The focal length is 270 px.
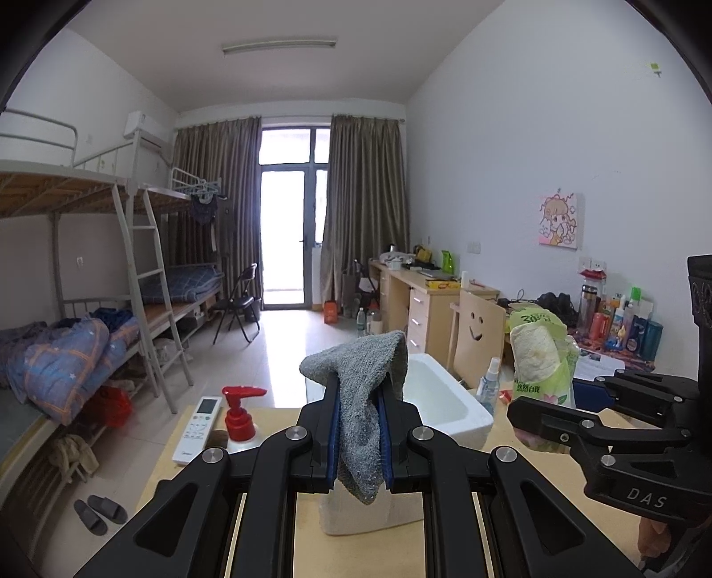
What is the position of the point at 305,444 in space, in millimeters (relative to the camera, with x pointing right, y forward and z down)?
(-16, 75, 41)

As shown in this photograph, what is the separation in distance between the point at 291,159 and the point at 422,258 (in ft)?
7.45

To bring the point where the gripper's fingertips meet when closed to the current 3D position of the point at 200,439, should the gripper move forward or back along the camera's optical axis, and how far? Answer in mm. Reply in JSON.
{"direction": "forward", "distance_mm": 229}

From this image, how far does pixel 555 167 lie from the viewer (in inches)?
42.69

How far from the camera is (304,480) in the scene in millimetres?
66

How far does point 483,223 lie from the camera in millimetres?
1924

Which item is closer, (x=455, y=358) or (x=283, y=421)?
(x=283, y=421)

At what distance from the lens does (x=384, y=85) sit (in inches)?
104.72

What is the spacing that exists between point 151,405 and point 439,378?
195.0cm

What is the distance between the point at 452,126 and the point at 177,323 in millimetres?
3481

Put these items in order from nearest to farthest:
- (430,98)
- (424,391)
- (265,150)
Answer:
(424,391) < (430,98) < (265,150)

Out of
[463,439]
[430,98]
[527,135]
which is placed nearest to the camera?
[463,439]

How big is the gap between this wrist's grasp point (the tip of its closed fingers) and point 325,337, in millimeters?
2789

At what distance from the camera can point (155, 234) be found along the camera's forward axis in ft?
4.71

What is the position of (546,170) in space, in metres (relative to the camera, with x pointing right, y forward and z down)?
(1.099, 1.163, -0.809)

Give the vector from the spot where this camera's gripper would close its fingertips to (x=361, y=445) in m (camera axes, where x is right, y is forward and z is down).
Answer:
(0.002, -0.038, 0.015)

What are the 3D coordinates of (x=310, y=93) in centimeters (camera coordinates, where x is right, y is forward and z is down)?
(-64.7, 282.3, -294.3)

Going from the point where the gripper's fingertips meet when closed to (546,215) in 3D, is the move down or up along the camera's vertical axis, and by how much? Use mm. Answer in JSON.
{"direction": "up", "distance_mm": 576}

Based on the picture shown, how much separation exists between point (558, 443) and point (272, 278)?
3.85 metres

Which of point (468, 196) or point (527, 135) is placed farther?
point (468, 196)

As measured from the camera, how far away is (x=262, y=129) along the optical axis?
3.05m

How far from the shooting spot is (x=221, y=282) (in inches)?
127.81

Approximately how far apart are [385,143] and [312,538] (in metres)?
3.99

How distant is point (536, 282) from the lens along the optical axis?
4.562 feet

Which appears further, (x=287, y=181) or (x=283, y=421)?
(x=287, y=181)

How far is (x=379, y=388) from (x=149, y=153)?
12.882 feet

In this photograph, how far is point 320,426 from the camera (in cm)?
8.3
